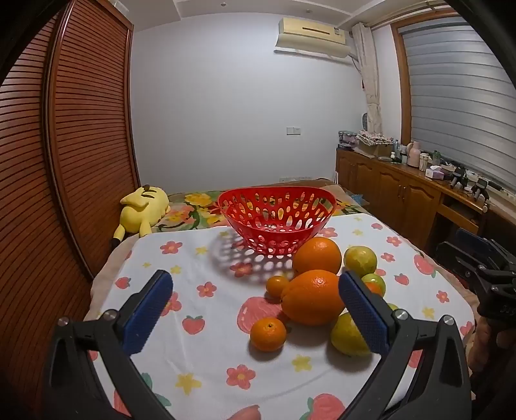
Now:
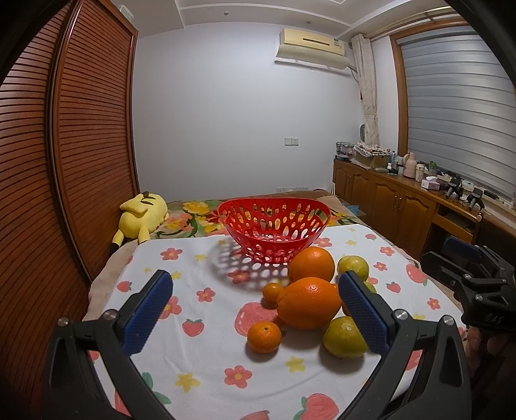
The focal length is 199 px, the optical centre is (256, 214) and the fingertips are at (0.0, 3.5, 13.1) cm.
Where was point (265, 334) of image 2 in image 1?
[269, 331]
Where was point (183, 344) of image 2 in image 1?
[184, 342]
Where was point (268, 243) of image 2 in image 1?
[271, 234]
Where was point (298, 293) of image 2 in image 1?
[303, 287]
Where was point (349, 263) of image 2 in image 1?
[356, 253]
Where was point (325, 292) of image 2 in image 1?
[332, 285]
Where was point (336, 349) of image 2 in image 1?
[344, 347]
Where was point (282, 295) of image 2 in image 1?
[287, 289]
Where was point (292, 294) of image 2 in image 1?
[297, 288]
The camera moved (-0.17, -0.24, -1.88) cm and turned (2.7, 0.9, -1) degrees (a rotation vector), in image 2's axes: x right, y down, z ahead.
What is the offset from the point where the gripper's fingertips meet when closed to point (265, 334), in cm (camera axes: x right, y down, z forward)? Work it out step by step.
Same point in image 1: (269, 331)
Lens distortion: too large to triangulate
Estimated depth ≈ 21.7 cm
Right of the camera ≈ 1.1 cm
Down from the camera ≈ 15.0 cm
Offset = (right, down, depth) − fingertips = (1.1, 15.0, 21.7) − (0.0, 3.5, 13.1) = (1.1, 11.5, 8.6) cm
Between the fingers? no
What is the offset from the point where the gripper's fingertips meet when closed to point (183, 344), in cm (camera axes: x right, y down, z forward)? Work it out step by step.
Same point in image 1: (184, 342)
Lens distortion: too large to triangulate
Estimated depth ≈ 22.6 cm
Right of the camera ≈ -10.5 cm
Down from the camera ≈ 18.6 cm
Offset = (right, down, depth) − fingertips = (-10.5, 18.6, 22.6) − (0.0, 3.5, 13.1) = (-10.5, 15.1, 9.5) cm
Between the fingers? no
